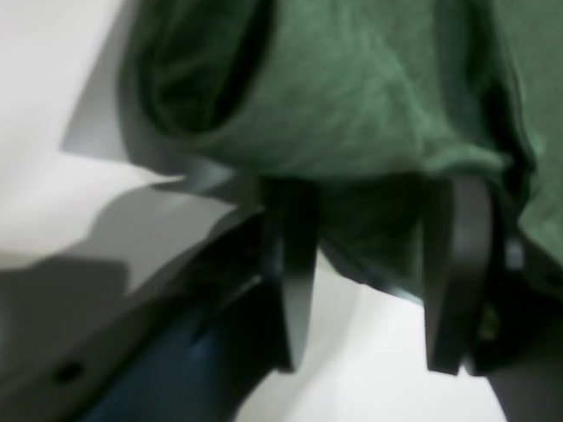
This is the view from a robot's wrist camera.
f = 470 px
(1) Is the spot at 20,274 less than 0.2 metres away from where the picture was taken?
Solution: Yes.
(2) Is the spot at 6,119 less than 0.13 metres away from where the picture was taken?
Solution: Yes.
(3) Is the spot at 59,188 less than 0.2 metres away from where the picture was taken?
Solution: Yes.
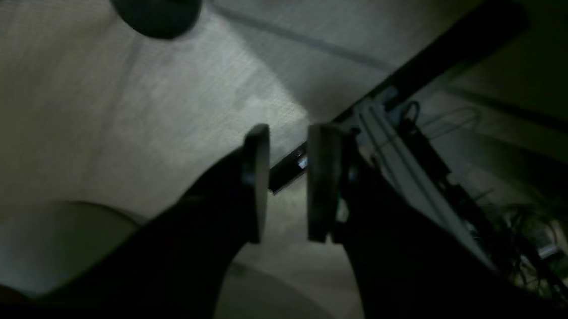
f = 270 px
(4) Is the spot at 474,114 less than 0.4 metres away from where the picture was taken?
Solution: Yes.
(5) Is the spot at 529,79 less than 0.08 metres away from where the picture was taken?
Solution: No.
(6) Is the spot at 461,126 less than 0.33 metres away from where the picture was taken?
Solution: Yes.
